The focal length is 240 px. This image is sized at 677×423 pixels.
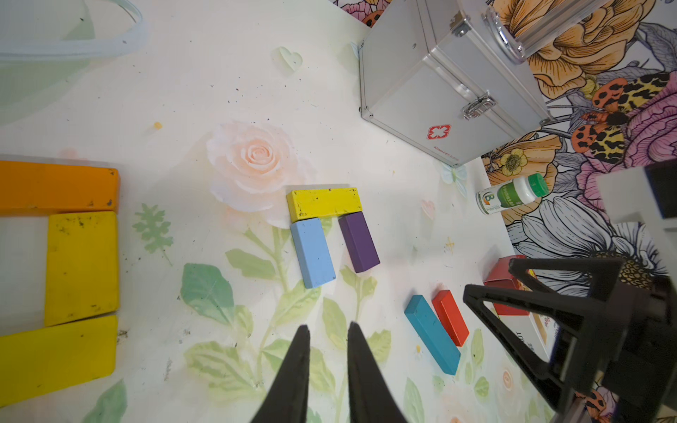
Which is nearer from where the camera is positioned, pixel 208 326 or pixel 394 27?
pixel 208 326

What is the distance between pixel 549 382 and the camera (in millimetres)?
152

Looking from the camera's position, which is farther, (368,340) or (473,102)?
(473,102)

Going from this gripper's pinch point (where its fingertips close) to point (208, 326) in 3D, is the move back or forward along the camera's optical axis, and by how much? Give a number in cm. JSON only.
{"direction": "forward", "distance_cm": 8.3}

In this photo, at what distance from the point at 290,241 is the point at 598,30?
0.752 m

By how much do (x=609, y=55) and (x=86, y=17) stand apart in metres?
0.834

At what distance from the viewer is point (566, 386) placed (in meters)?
0.142

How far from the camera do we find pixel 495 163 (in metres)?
0.637

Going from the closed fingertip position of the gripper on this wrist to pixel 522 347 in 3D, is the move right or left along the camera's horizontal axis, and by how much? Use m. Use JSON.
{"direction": "right", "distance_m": 0.138}

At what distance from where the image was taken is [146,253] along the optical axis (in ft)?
0.561

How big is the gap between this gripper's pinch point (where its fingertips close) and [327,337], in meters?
0.148

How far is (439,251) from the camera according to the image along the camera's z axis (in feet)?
1.217

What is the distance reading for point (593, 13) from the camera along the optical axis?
502 mm

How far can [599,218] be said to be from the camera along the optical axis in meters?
0.481

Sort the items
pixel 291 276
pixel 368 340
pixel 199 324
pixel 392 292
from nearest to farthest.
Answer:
pixel 199 324 < pixel 291 276 < pixel 368 340 < pixel 392 292

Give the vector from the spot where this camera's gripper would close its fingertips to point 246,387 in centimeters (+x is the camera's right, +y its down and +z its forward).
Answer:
(-6.4, 7.9, 8.4)

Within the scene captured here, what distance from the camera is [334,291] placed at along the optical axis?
247 mm

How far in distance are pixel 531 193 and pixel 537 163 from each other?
0.195 metres

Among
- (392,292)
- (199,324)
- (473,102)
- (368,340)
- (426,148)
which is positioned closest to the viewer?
(199,324)

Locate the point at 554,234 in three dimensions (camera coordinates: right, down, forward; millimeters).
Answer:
(504, 62, 535)

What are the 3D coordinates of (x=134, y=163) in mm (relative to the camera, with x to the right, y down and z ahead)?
(-153, -30, 185)

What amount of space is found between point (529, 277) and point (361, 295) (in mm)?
173

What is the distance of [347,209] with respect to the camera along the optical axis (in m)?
0.273

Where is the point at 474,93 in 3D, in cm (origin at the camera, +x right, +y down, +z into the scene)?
(19.6, -14.2, 32.3)

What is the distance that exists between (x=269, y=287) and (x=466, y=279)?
0.331m

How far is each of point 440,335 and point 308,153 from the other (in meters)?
0.266

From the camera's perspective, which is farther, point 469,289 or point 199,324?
point 469,289
